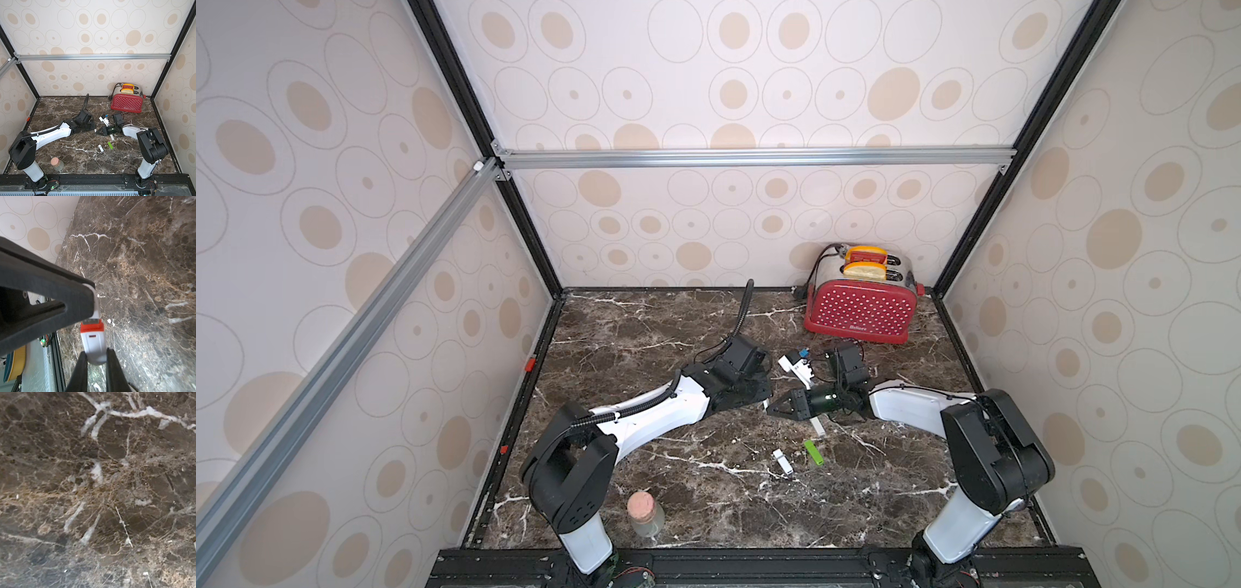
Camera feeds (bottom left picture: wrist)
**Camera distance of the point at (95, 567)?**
21.5 centimeters.

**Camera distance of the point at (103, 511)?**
21.5 centimeters.

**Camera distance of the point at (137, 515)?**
22.5 centimeters.

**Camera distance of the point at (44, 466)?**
20.0 centimeters.

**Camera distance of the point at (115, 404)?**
21.5 centimeters.

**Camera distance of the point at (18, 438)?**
19.4 centimeters.

